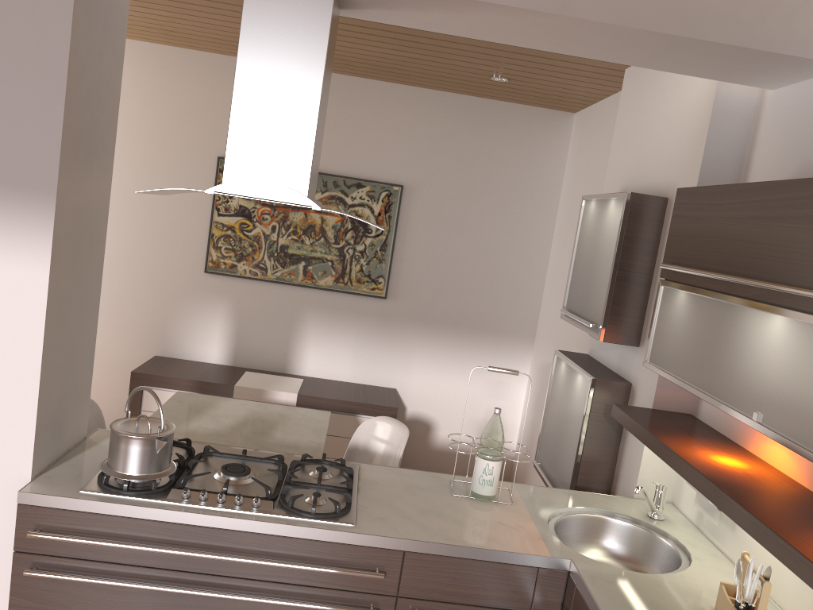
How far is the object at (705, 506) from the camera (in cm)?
233.2
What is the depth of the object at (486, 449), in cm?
242.0
